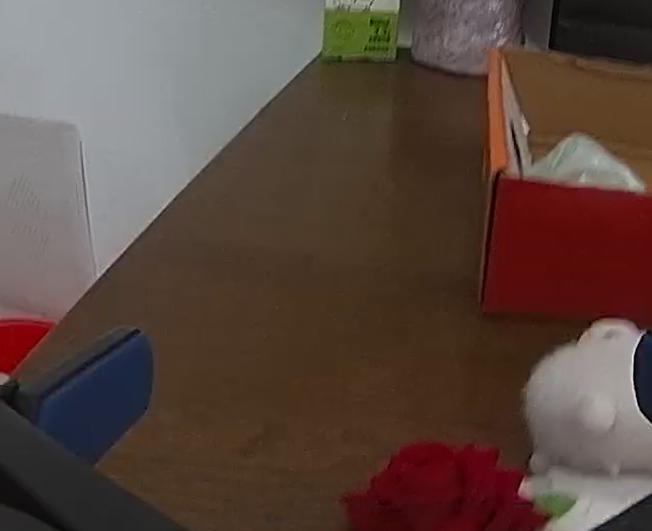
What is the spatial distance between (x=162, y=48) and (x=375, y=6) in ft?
1.021

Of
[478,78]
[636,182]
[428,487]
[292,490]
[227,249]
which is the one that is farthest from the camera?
[478,78]

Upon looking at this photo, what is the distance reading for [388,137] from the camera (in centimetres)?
54.6

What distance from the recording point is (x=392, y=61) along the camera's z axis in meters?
0.724

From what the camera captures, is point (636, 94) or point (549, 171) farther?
point (636, 94)

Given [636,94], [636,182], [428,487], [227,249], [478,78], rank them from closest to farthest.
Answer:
[428,487]
[636,182]
[227,249]
[636,94]
[478,78]

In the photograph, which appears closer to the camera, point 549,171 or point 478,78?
point 549,171

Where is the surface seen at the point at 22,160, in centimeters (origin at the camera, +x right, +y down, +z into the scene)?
(-43.8, -13.7, 102.4)

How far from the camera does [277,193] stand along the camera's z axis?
46.3cm

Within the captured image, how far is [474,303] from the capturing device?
361mm

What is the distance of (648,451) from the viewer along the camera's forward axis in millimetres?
222

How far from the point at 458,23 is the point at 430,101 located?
10.5 centimetres

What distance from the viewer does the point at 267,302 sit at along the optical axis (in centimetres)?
36.0

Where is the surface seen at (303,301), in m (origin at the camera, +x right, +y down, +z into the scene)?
(-0.011, 0.017, 0.362)

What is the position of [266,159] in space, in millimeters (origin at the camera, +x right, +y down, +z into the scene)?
(-40, -70, 504)

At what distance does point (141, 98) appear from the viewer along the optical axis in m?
0.928

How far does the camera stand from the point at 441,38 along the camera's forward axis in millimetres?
690

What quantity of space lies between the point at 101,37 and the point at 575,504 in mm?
851

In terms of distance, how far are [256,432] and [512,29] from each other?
1.748ft

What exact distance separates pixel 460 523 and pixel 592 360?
0.078 meters

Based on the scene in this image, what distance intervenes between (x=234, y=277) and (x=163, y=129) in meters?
0.611

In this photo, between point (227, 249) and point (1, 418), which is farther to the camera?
point (227, 249)

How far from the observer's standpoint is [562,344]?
33.1 centimetres
